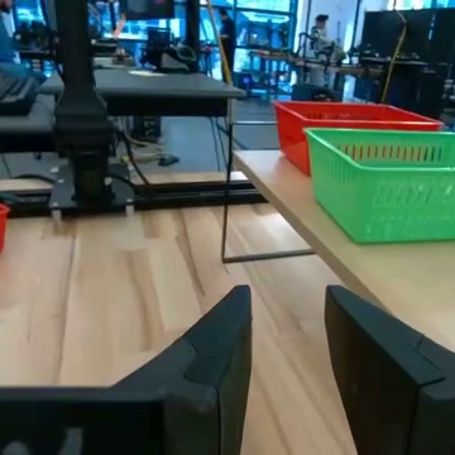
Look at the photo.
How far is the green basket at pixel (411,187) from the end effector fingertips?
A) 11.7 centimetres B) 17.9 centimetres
B)
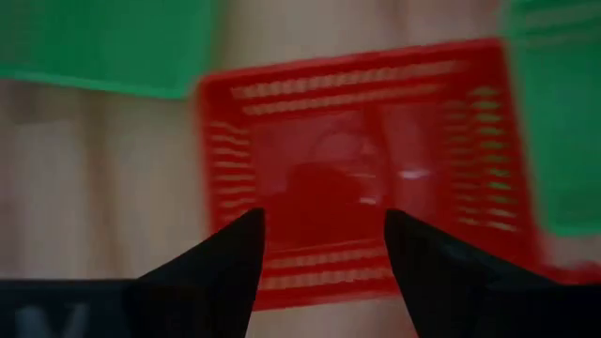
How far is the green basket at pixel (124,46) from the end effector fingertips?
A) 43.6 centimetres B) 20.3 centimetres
B)
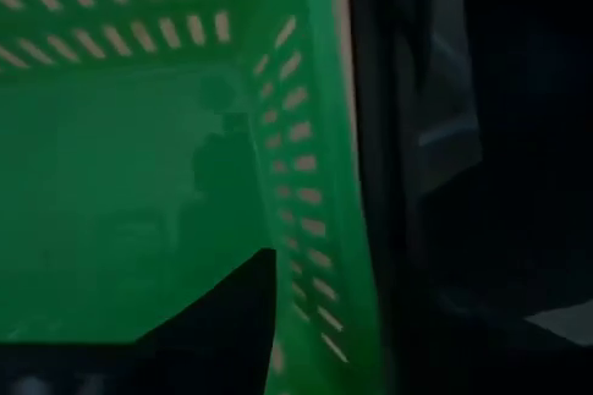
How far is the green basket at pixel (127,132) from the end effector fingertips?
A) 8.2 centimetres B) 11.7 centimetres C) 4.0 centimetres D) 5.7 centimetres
A)
